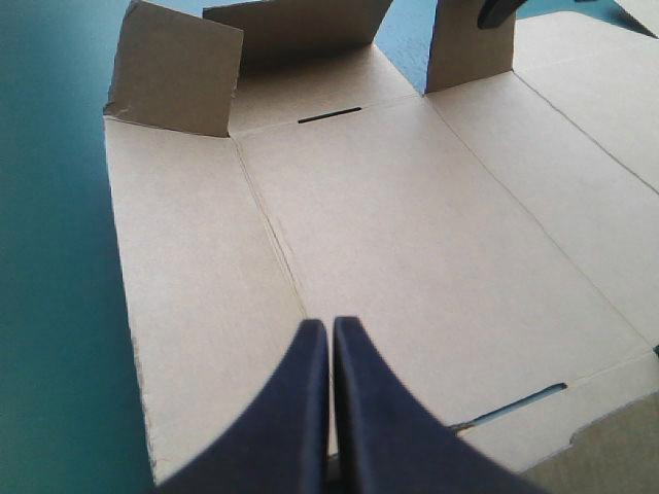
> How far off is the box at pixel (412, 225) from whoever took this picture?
Roughly 364 millimetres.
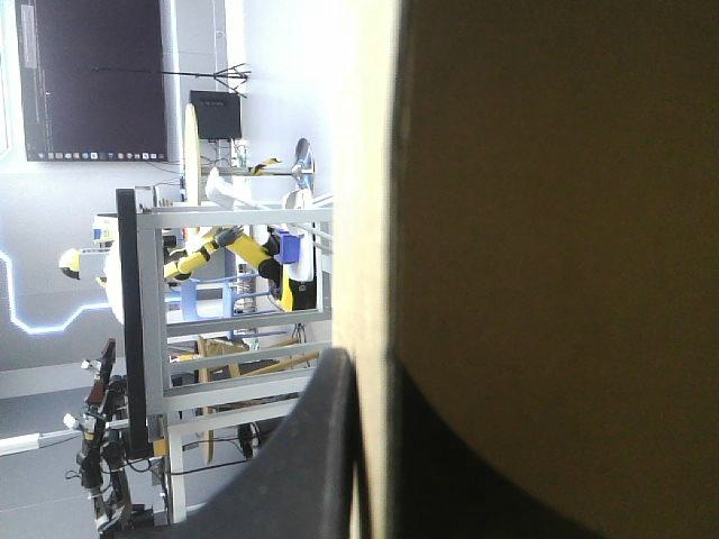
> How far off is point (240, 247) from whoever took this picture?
Roughly 3635 millimetres.
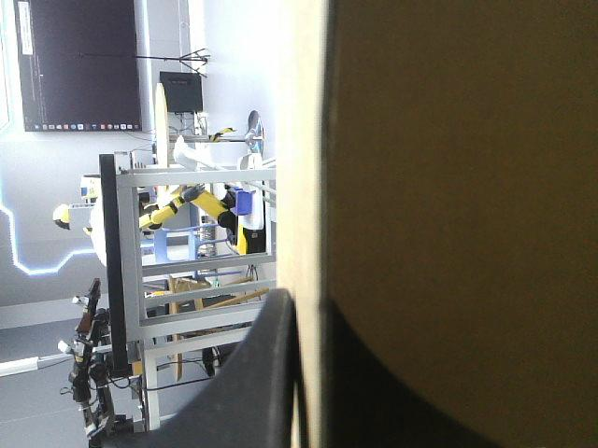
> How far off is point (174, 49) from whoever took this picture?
Roughly 5481 millimetres.
